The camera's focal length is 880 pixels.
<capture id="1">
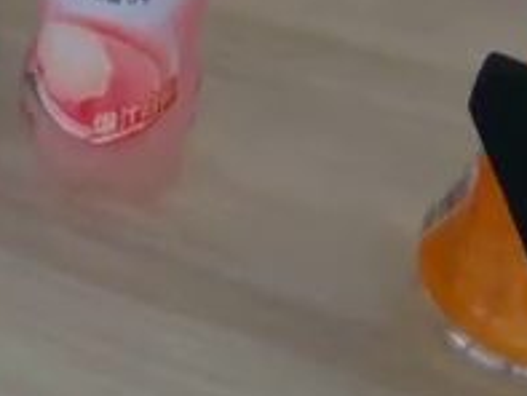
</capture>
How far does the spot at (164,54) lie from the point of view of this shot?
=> 28.3 centimetres.
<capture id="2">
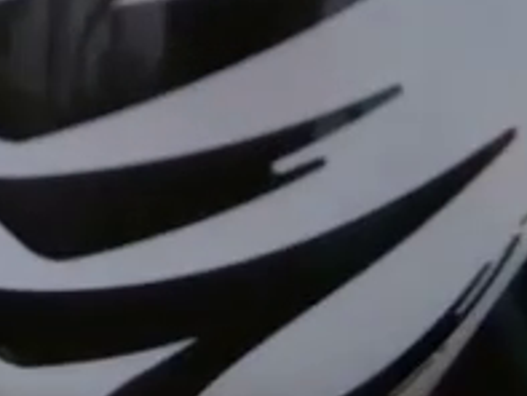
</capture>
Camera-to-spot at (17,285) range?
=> 6.6 centimetres.
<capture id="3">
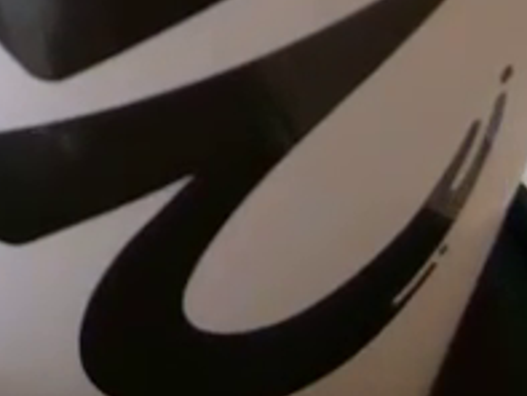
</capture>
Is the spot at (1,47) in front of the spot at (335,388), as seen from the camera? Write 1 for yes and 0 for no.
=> 1
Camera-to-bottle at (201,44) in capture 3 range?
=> 5.8 centimetres.
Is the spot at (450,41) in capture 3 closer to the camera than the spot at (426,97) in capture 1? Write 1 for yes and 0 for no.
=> 1
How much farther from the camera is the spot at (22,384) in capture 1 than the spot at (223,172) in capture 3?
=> 22.1 centimetres.
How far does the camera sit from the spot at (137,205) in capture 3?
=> 6.4 centimetres.
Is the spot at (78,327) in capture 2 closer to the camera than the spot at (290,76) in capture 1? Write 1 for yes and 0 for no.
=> 1
